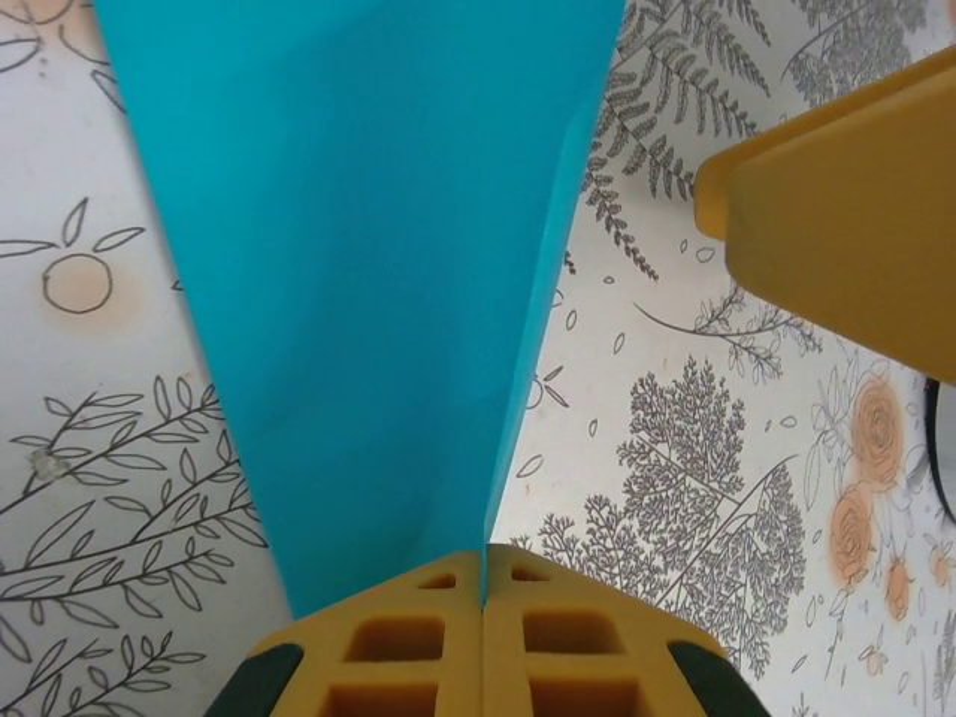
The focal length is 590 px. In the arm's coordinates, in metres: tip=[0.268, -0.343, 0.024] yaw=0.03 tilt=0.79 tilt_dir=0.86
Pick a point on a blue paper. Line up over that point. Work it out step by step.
Blue paper: at (363, 165)
Spot straight below the gripper: (434, 559)
Offset right in the picture ≈ -0.017 m
Offset up in the picture ≈ 0.069 m
Picture right, in the arm's axes = (cos(yaw), sin(yaw)) = (cos(0.03), sin(0.03)) = (1.000, 0.030)
Picture up, in the arm's axes = (-sin(yaw), cos(yaw)) = (-0.030, 1.000)
Move = offset right · picture right + offset up · picture up = -0.017 · (1.000, 0.030) + 0.069 · (-0.030, 1.000) = (-0.019, 0.068) m
New position = tip + move = (0.268, -0.343) + (-0.019, 0.068) = (0.249, -0.275) m
Length of the move = √((-0.019)² + 0.068²) = 0.071 m
Lined up already (within 0.02 m)? 0.071 ≥ 0.02, so no
